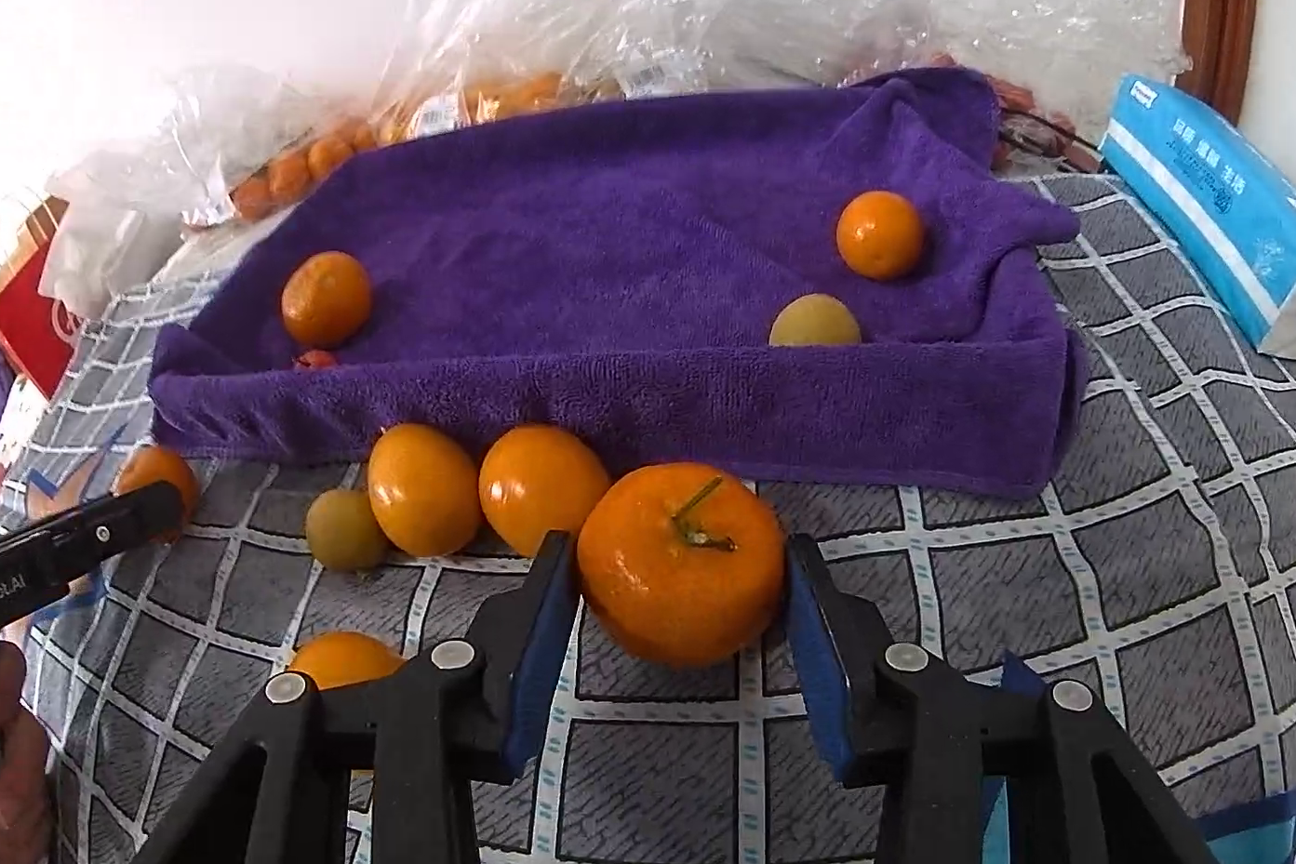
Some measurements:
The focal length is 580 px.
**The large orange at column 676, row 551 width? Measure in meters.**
My estimate is 0.039 meters.

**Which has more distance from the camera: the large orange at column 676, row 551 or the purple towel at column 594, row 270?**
The purple towel, I'd say.

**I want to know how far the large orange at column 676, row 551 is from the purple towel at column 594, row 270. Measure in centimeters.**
Roughly 14.6 centimeters.

